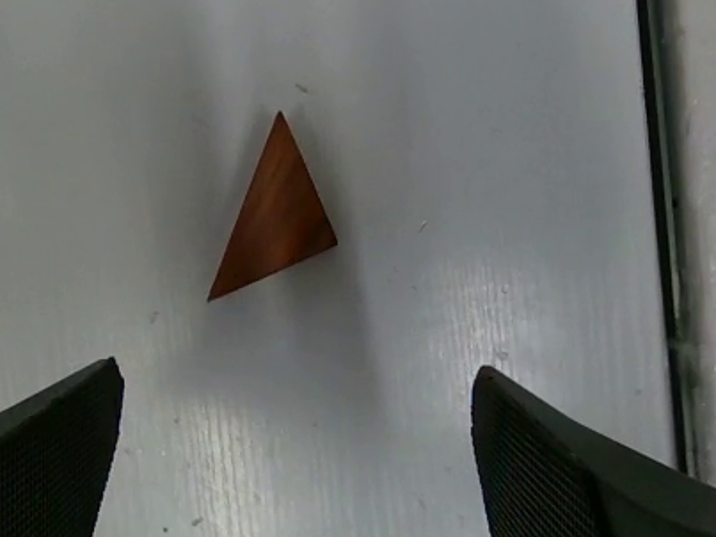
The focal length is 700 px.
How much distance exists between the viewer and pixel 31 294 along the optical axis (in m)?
0.225

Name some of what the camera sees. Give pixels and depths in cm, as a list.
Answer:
- dark groove [660, 168]: 23.5 cm

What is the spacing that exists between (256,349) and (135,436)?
0.167 feet

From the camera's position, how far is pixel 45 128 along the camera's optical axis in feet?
0.731

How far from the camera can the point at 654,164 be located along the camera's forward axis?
235 mm

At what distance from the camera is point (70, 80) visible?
22.2 centimetres

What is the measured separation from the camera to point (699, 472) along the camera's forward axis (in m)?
0.241

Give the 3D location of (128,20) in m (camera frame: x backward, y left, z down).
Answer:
(-0.223, 0.074, -0.080)

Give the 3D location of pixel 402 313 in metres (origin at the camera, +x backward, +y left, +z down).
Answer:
(-0.233, -0.015, 0.015)

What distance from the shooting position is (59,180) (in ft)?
0.734

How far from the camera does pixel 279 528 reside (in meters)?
0.234

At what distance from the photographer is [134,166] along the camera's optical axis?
22.5cm

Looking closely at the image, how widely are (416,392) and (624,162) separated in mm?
102

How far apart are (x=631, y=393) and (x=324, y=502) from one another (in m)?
0.111

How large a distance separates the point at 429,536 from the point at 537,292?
91 mm

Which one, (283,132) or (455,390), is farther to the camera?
(455,390)

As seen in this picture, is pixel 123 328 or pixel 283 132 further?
pixel 123 328

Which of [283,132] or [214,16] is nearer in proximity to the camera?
[283,132]
